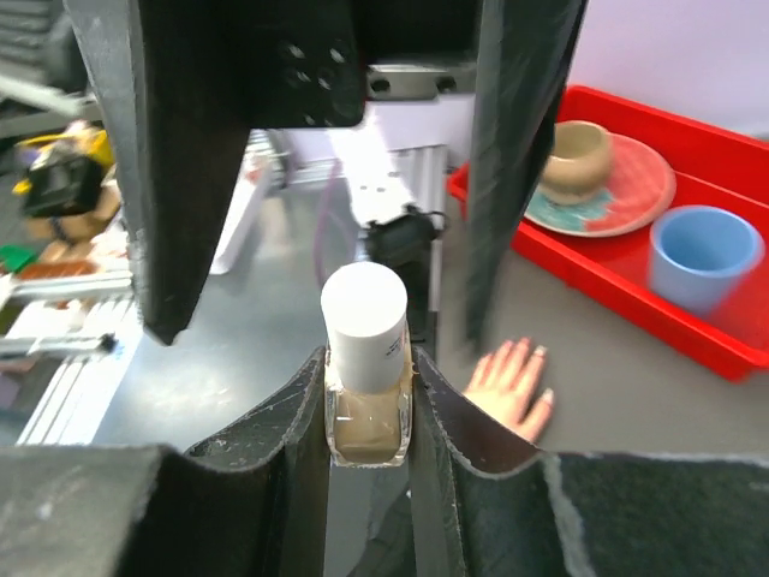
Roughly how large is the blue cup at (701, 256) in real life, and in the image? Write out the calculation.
Physical size ≈ 9.4 cm
Edges: (662, 217), (733, 288)
Size in pixels = √((733 − 662)² + (288 − 217)²) = 100 px
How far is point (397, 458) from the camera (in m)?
0.114
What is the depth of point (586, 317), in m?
0.575
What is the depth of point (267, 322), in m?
0.693
